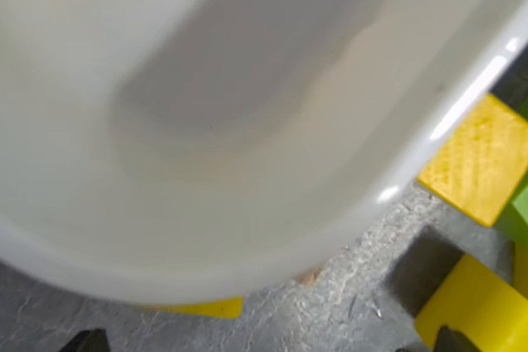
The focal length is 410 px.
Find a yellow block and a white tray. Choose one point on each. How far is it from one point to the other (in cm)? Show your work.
Yellow block: at (477, 169), depth ≈ 11.3 cm
White tray: at (162, 121), depth ≈ 12.2 cm
Gap across the image ≈ 9.0 cm
Depth gap = 12.2 - 11.3 = 0.9 cm
Distance = √(gap across the image² + depth gap²) = √(9.0² + 0.9²) = 9.0 cm
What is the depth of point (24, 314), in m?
0.129
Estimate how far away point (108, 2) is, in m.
0.118
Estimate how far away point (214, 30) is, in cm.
12.3
